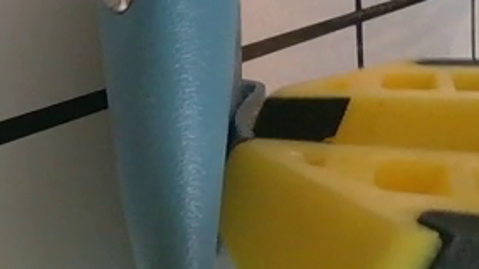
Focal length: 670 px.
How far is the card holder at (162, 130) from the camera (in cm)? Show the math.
Physical size ≈ 1.5 cm
Edge pixels: (112, 111), (235, 109)
Size in the image = √((235 − 112)² + (111 − 109)²) = 123 px
Depth = focal length × physical size / size in the image = 670 × 1.5 / 123 = 8.2 cm
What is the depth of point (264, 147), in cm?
10.5
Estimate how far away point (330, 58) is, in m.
0.193
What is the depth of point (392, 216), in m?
0.082
